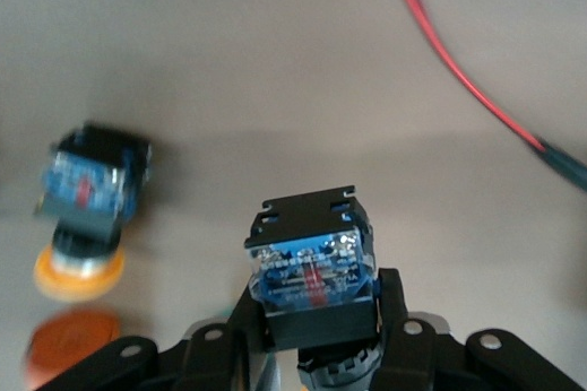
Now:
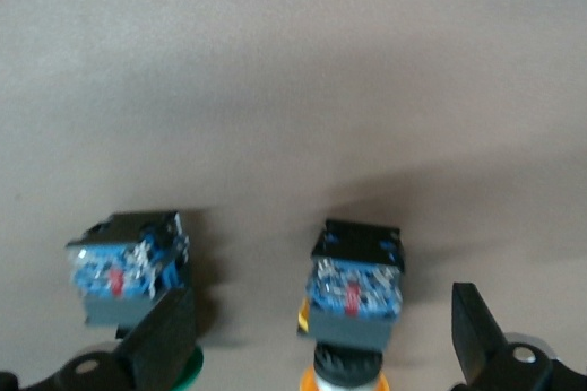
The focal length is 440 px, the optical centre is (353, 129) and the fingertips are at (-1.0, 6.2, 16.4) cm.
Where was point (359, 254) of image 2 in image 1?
[96, 154]
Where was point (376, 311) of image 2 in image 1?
[103, 202]
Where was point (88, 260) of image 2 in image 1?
out of view
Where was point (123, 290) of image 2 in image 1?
out of view
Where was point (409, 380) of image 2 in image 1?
[149, 263]
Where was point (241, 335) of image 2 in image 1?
[1, 205]
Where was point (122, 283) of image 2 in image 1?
out of view
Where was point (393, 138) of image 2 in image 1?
[149, 64]
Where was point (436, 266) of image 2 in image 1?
[179, 178]
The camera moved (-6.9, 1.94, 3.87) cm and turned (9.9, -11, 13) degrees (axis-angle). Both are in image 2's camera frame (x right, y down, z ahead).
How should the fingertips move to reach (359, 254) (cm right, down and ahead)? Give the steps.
Same point in image 1: (96, 154)
Lens distortion: small
Corrected for the turn = (96, 154) rotated by (-9.9, 11, -13) degrees = (211, 272)
Parallax in x = 211 − 359 = -148 px
Pixels from centre = 211 − 353 = -142 px
Depth = (focal length × move right − pixels from centre × move ahead) / parallax = (440 × (-6.9) − (-142) × 3.87) / (-148) = (-3036 − (-549.54)) / (-148) = -2486.46 / (-148) = 16.8 cm
Right of the camera = (x − centre x) × depth / focal length = (359 − 353) × 16.8 / 440 = 0.2 cm
Down from the camera = (y − centre y) × depth / focal length = (254 − 129) × 16.8 / 440 = 4.8 cm
Offset = (right, down, depth) − fingertips = (0.2, 4.8, 16.8) − (-1.0, 6.2, 16.4) = (1.2, -1.4, 0.4) cm
Would the fingertips close on that exact spot? maybe
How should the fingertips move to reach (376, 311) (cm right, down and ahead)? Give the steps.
Same point in image 1: (103, 202)
Lens distortion: small
Corrected for the turn = (103, 202) rotated by (-9.9, 11, -13) degrees = (224, 318)
Parallax in x = 224 − 376 = -152 px
Pixels from centre = 224 − 353 = -129 px
Depth = (focal length × move right − pixels from centre × move ahead) / parallax = (440 × (-6.9) − (-129) × 3.87) / (-152) = (-3036 − (-499.23)) / (-152) = -2536.77 / (-152) = 16.7 cm
Right of the camera = (x − centre x) × depth / focal length = (376 − 353) × 16.7 / 440 = 0.9 cm
Down from the camera = (y − centre y) × depth / focal length = (311 − 129) × 16.7 / 440 = 6.9 cm
Offset = (right, down, depth) − fingertips = (0.9, 6.9, 16.7) − (-1.0, 6.2, 16.4) = (1.9, 0.7, 0.3) cm
Would the fingertips close on that exact spot? yes
